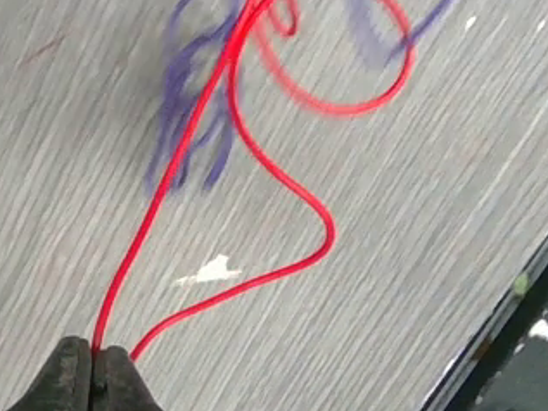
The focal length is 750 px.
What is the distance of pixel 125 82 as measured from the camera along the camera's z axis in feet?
0.782

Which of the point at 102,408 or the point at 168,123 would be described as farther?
the point at 168,123

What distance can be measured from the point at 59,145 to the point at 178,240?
0.052 m

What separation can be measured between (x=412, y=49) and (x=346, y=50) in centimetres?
2.1

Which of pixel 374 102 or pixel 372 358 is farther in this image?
pixel 372 358

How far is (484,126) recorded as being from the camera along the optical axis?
27.3cm

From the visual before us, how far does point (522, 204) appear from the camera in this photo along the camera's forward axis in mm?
284

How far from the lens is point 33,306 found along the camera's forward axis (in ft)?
0.822

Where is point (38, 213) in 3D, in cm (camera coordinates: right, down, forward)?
(-7.8, 0.2, 24.2)

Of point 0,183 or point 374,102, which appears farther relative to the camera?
point 374,102

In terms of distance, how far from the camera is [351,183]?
0.875ft

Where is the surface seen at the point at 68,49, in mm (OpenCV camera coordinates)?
(-64, -49, 231)

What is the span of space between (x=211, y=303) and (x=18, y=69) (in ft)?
0.342

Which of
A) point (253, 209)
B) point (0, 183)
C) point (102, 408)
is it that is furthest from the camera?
point (253, 209)

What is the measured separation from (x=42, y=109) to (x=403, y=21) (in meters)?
0.118

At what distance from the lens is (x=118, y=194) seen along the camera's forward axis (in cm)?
24.7

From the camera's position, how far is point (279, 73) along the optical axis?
0.250 m

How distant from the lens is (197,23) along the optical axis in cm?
23.9

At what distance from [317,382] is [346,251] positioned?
2.05 inches

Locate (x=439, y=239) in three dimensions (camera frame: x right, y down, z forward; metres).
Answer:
(0.056, 0.012, 0.281)

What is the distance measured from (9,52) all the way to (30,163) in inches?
1.41

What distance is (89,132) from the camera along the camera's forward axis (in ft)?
0.786

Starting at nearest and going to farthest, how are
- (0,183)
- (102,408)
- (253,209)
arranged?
(102,408) < (0,183) < (253,209)
